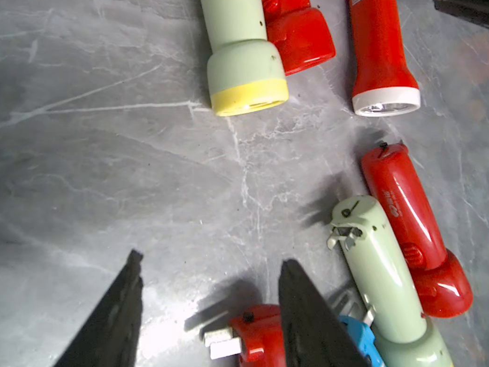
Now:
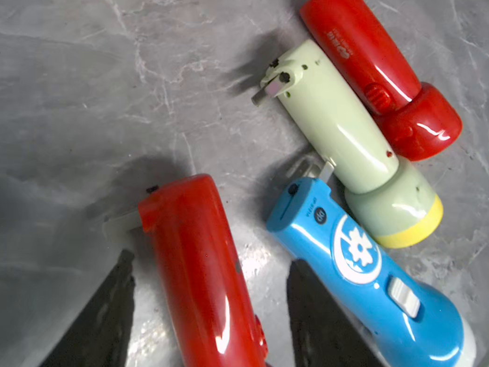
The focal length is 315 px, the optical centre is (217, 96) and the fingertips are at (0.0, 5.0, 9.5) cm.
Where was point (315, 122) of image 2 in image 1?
[370, 273]
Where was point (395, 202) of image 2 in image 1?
[420, 358]
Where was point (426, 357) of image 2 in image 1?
out of view
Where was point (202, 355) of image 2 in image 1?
out of view
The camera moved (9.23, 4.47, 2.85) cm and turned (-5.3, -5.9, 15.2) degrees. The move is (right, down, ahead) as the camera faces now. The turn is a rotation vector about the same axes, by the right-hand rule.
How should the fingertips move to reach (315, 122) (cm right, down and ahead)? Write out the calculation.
Same point in image 1: (370, 273)
Lens distortion: small
With the camera's turn undone = (370, 273) rotated by (5.3, 5.9, -15.2) degrees = (444, 196)
Parallax in x = 444 - 315 = 129 px
Pixels from centre = 444 - 217 = 227 px
Depth = (focal length × move right - pixels from centre × move ahead) / parallax = (315 × 9.23 - 227 × 2.85) / 129 = (2907.45 - 646.95) / 129 = 2260.5 / 129 = 17.5 cm
Right of the camera ≈ 5.5 cm
Down from the camera ≈ 1.3 cm
Offset = (right, down, depth) - fingertips = (5.5, 1.3, 17.5) - (0.0, 5.0, 9.5) = (5.5, -3.7, 8.0) cm
Between the fingers? no
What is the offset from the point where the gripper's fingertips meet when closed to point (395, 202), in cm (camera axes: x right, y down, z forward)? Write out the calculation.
Same point in image 1: (420, 358)
Lens distortion: small
With the camera's turn undone = (420, 358) rotated by (5.3, 5.9, -15.2) degrees = (515, 266)
Parallax in x = 515 - 395 = 120 px
Pixels from centre = 515 - 217 = 298 px
Depth = (focal length × move right - pixels from centre × move ahead) / parallax = (315 × 9.23 - 298 × 2.85) / 120 = (2907.45 - 849.3) / 120 = 2058.15 / 120 = 17.2 cm
Right of the camera ≈ 9.8 cm
Down from the camera ≈ 5.4 cm
Offset = (right, down, depth) - fingertips = (9.8, 5.4, 17.2) - (0.0, 5.0, 9.5) = (9.8, 0.4, 7.7) cm
Between the fingers? no
